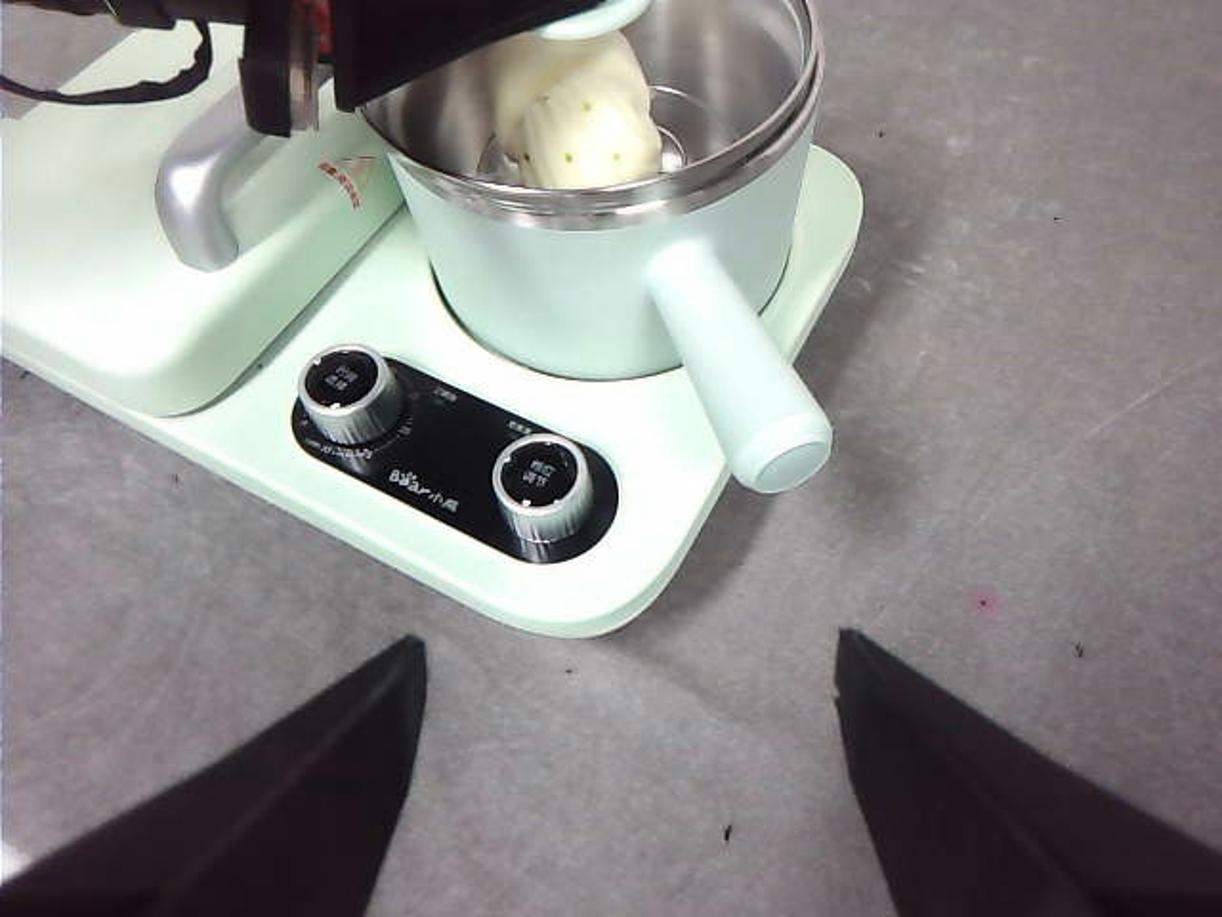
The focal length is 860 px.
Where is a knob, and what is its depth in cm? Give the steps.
Position in the image: (541, 472)
Edges: (528, 435), (558, 540)
Size in the image = √((558 − 528)² + (540 − 435)²) = 109 px
Actual size ≈ 3.8 cm
Depth = focal length × actual size ÷ size in the image = 860 × 3.8 ÷ 109 = 30.0 cm
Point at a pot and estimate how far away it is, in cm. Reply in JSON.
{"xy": [638, 277], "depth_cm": 28.6}
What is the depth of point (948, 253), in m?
0.434
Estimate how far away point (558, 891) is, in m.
0.295
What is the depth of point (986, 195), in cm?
45.3
